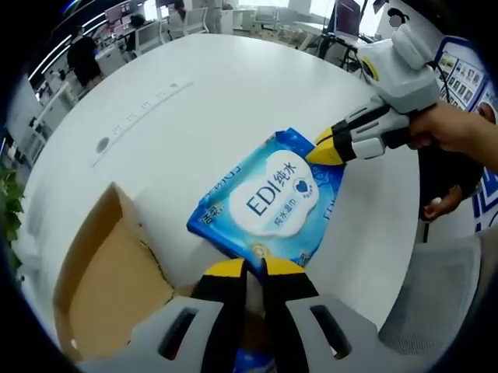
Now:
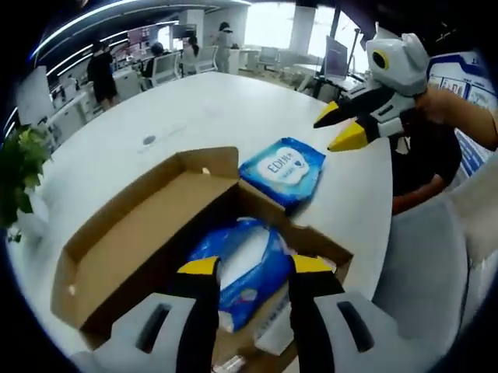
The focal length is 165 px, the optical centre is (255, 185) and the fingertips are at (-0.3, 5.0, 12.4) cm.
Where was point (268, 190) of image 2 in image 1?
[242, 257]
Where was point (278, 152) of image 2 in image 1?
[269, 164]
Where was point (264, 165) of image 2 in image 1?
[241, 198]
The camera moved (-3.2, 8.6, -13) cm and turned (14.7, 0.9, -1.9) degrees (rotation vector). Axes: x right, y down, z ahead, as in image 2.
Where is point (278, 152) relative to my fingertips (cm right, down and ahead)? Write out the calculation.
Same point in image 1: (269, 164)
Lens distortion: small
Corrected for the turn = (269, 164) rotated by (-14.7, -0.9, 1.9) degrees = (266, 207)
Parallax in y = 207 - 152 = 55 px
Pixels from centre = 207 - 185 = 22 px
Depth = (focal length × move down - pixels from centre × move ahead) / parallax = (165 × 8.6 - 22 × (-13)) / 55 = (1419 - (-286)) / 55 = 1705 / 55 = 31.0 cm
Right of the camera = (x - centre x) × depth / focal length = (278 - 255) × 31.0 / 165 = 4.3 cm
Down from the camera = (y - centre y) × depth / focal length = (152 - 185) × 31.0 / 165 = -6.2 cm
From the fingertips = (right, down, depth) - fingertips = (4.3, -6.2, 31.0) - (-0.3, 5.0, 12.4) = (4.6, -11.2, 18.6) cm
Would closing now pinch that exact spot? no
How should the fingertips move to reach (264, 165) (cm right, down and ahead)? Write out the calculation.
Same point in image 1: (241, 198)
Lens distortion: small
Corrected for the turn = (241, 198) rotated by (-14.7, -0.9, 1.9) degrees = (236, 242)
Parallax in y = 242 - 165 = 77 px
Pixels from centre = 242 - 185 = 57 px
Depth = (focal length × move down - pixels from centre × move ahead) / parallax = (165 × 8.6 - 57 × (-13)) / 77 = (1419 - (-741)) / 77 = 2160 / 77 = 28.1 cm
Right of the camera = (x - centre x) × depth / focal length = (264 - 255) × 28.1 / 165 = 1.5 cm
Down from the camera = (y - centre y) × depth / focal length = (165 - 185) × 28.1 / 165 = -3.4 cm
From the fingertips = (right, down, depth) - fingertips = (1.5, -3.4, 28.1) - (-0.3, 5.0, 12.4) = (1.8, -8.4, 15.7) cm
Would closing now pinch that exact spot? no
